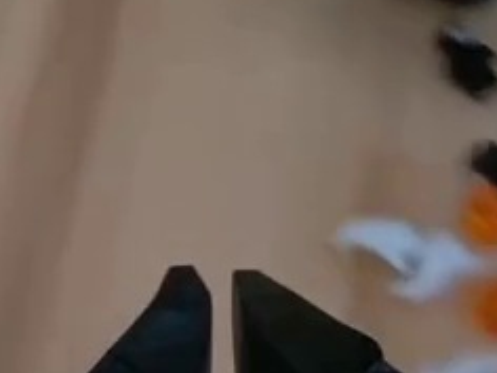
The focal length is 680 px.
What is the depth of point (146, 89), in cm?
27.8
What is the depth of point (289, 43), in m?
0.292
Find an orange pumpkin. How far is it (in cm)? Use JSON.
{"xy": [493, 226], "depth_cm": 26.6}
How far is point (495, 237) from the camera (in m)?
0.265
